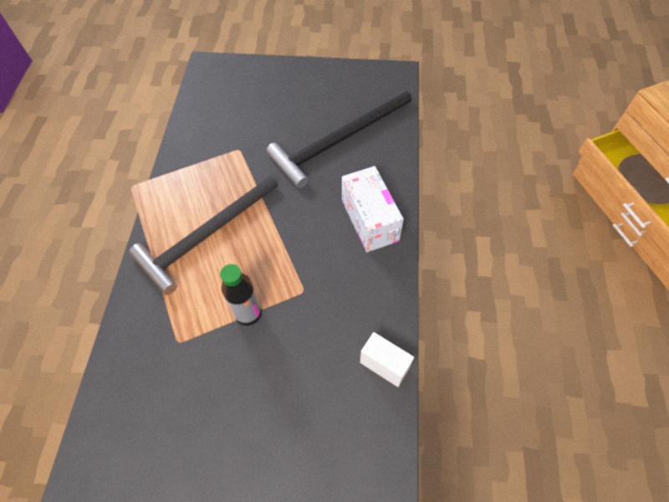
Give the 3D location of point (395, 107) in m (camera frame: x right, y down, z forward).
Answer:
(0.131, -0.305, 1.047)

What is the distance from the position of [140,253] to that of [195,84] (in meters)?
0.45

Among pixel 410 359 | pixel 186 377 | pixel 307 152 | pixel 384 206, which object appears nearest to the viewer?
pixel 410 359

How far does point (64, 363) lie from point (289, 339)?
1.23m

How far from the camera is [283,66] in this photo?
1.14 metres

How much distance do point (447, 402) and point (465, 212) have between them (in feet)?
2.46

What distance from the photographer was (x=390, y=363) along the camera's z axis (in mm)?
731

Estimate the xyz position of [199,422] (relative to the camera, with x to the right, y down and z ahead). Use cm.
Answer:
(-20.7, 26.3, 75.3)

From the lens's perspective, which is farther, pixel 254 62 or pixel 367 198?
pixel 254 62

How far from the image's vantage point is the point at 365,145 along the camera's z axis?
3.340 feet

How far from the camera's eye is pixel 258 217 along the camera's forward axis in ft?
3.07

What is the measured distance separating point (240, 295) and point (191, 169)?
38.1cm

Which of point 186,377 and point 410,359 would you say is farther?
point 186,377

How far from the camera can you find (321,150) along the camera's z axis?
994mm

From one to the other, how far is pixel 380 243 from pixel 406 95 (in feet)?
1.21

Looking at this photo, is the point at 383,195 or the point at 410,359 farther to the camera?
the point at 383,195

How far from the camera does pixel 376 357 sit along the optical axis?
73.6 cm

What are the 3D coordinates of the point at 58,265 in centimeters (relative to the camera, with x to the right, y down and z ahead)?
(-104.2, 5.5, 185.9)

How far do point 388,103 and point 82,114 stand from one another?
69.71 inches

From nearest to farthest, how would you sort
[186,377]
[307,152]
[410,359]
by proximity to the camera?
[410,359]
[186,377]
[307,152]

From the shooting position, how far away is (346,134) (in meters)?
1.01

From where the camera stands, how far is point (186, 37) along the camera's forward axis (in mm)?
2492

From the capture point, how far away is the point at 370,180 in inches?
34.64
